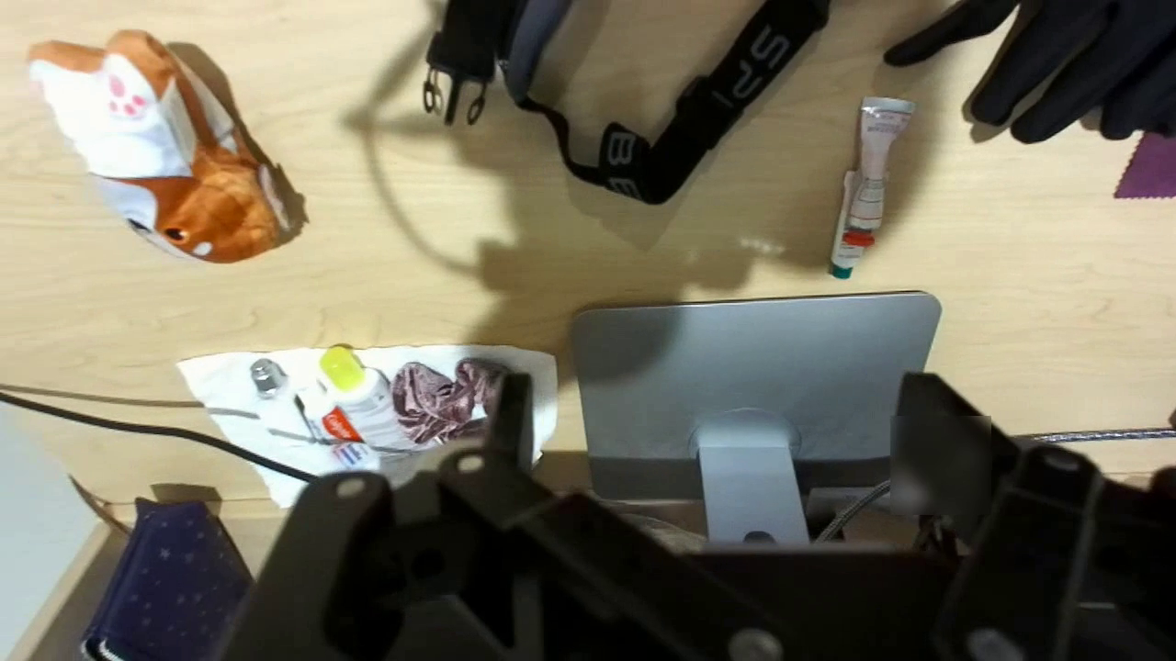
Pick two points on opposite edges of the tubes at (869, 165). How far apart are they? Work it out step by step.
True size ≈ 10.9 cm
Endpoints: (838, 278), (889, 98)
Size in the image = sqrt((889 - 838)^2 + (278 - 98)^2) = 187 px
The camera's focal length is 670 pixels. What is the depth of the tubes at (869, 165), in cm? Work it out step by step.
Depth = focal length * true size / size in the image = 670 * 10.9 / 187 = 39.1 cm
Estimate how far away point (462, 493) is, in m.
0.107
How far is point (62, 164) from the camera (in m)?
0.396
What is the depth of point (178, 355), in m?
0.496
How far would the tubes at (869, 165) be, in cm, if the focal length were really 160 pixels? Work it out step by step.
Depth = focal length * true size / size in the image = 160 * 10.9 / 187 = 9.3 cm
